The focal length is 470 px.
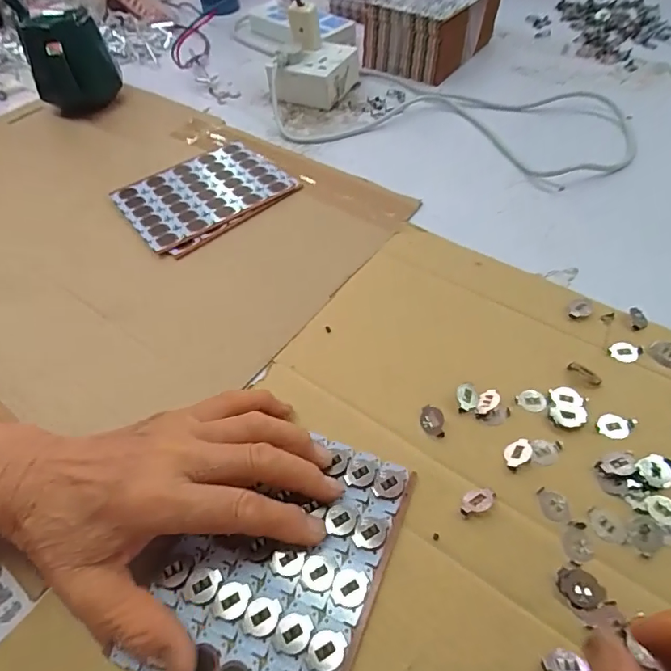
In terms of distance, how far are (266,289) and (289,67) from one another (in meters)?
0.341

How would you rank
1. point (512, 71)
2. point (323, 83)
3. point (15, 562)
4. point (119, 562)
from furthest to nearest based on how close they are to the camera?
point (512, 71) > point (323, 83) > point (15, 562) > point (119, 562)

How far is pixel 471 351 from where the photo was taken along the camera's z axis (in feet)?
1.152

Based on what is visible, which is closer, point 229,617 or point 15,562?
point 229,617

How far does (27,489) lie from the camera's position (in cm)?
23.8

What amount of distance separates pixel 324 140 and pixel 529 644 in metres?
0.502

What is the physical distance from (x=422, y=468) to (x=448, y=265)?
18.7cm

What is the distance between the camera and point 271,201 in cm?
46.4

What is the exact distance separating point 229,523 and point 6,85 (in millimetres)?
729

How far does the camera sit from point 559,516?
0.267 m

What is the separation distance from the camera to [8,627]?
250mm

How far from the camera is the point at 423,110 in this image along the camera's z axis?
0.572m

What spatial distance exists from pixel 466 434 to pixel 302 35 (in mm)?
544

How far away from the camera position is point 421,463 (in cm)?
29.0

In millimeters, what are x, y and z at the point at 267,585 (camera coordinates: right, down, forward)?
(-36, 134, 251)

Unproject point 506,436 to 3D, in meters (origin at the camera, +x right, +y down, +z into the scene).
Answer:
(0.109, 0.064, 0.300)

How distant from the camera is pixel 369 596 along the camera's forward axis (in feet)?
0.806

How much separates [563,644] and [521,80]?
24.63 inches

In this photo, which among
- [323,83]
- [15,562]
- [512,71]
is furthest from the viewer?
[512,71]

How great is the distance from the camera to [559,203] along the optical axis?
453 mm

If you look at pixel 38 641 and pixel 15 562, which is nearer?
pixel 38 641

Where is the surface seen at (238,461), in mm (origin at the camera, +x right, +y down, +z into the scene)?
(-51, 66, 246)

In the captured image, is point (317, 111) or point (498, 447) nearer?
point (498, 447)
